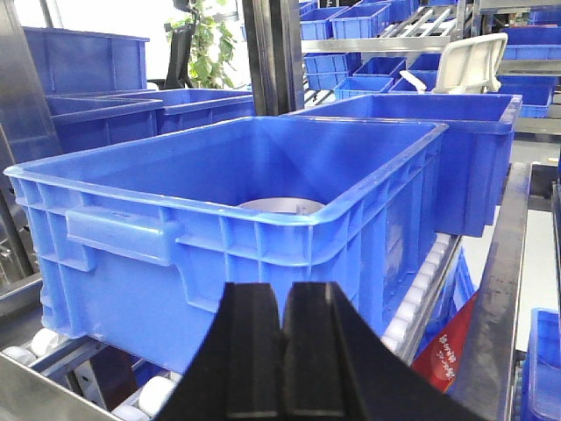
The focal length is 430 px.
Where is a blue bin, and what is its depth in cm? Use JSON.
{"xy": [264, 175], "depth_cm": 73.4}
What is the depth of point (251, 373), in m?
0.082
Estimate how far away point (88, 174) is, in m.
0.461
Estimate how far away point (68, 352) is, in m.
0.435
